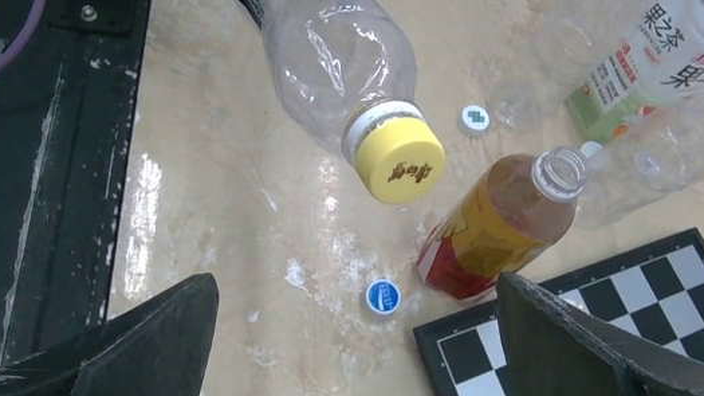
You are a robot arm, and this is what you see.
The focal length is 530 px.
Prompt: After rotating the image 180 degrees, would the yellow cap located at <401, 155> be shown higher than the bottle located at <342, 59>?
Response: Yes

Prompt: Which would more easily pass through a narrow gap, the bottle located at <342, 59> or the yellow cap located at <401, 155>?
Response: The yellow cap

Prompt: If someone wrote a minus sign in front of their answer for the length of the bottle located at <342, 59> minus the length of the yellow cap located at <401, 155>, did they err?
Response: Yes

Prompt: Taking image rows numbered from the top, is the row of the yellow cap located at <401, 155> minus the row of the bottle located at <342, 59> positive or negative?
Response: Positive

